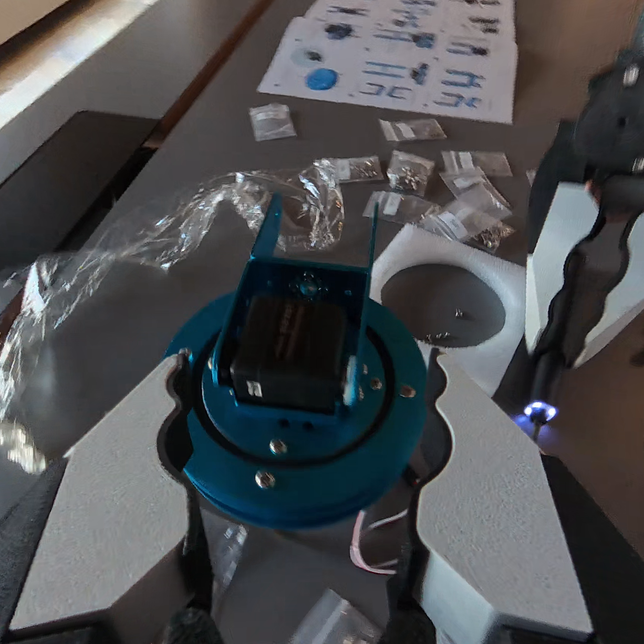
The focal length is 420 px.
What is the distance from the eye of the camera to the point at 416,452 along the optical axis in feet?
0.793

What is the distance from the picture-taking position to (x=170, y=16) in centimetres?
68.7

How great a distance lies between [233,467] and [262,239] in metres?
0.104

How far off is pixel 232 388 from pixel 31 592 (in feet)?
0.357

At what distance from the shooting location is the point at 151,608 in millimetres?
59

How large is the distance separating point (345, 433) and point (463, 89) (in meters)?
0.512

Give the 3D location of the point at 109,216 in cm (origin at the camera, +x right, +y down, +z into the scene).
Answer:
(-18.7, -8.7, 38.4)

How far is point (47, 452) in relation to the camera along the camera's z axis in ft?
0.767

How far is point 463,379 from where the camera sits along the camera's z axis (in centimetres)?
11.5

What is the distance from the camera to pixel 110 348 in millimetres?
286

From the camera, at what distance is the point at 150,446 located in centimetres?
8.8

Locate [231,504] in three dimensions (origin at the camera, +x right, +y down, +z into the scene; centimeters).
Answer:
(-3.4, 6.8, 14.6)

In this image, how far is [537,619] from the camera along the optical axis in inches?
2.16

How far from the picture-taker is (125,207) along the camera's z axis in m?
0.391

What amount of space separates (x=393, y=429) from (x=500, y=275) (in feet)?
0.663

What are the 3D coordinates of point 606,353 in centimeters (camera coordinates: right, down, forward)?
(19.3, 2.5, 29.5)
